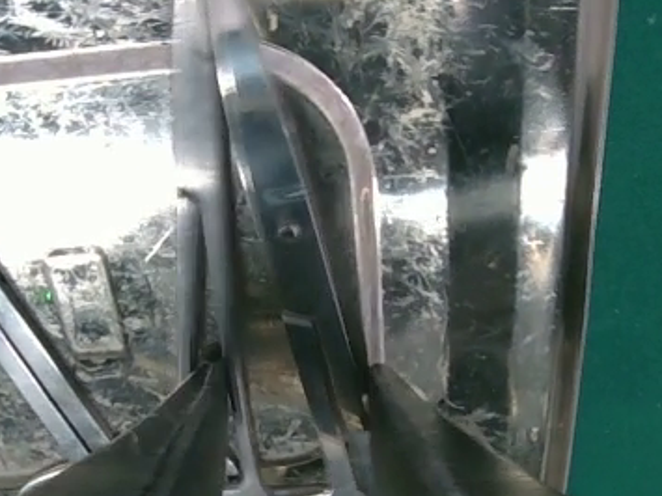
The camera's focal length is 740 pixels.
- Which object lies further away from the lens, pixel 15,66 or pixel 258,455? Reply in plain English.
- From the camera's viewpoint, the farther of pixel 15,66 and pixel 258,455 is pixel 258,455.
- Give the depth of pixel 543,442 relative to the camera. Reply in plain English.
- Pixel 543,442 sits 6.2 in from the camera.
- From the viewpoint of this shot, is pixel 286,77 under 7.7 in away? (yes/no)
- Yes.
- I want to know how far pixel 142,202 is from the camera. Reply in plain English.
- In camera coordinates, pixel 142,202 has a depth of 5.2 in.
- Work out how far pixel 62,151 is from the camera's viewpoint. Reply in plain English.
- The picture puts pixel 62,151 at a depth of 5.1 in.
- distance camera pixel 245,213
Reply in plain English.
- Pixel 245,213 sits 5.2 in from the camera.
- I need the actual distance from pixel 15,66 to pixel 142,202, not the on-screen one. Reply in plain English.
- As the crow flies, pixel 15,66 to pixel 142,202 is 1.2 in.
